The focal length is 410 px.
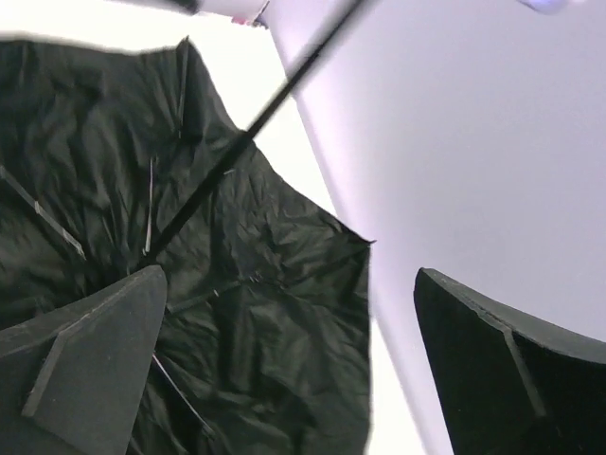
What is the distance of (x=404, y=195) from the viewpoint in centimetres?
62.6

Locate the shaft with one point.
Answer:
[249, 133]

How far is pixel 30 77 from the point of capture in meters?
0.526

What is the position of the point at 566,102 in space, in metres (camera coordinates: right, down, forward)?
(0.282, -0.133, 0.439)

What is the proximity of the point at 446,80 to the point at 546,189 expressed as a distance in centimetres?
19.0

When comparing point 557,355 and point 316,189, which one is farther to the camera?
point 316,189

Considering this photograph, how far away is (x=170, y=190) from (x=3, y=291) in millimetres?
217

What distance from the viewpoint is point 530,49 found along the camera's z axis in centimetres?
45.8

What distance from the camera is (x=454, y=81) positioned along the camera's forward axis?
53.3 centimetres

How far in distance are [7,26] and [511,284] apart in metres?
0.742

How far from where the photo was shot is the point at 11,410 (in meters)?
0.068

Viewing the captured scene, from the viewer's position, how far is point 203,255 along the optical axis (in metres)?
0.537

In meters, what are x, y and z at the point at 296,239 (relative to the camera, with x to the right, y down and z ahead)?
(-0.009, 0.018, 0.617)

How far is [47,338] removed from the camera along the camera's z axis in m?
0.081

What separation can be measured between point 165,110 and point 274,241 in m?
0.251

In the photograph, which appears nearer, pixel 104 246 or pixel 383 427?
pixel 104 246

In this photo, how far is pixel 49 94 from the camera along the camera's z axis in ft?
1.734

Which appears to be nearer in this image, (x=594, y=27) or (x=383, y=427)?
(x=594, y=27)
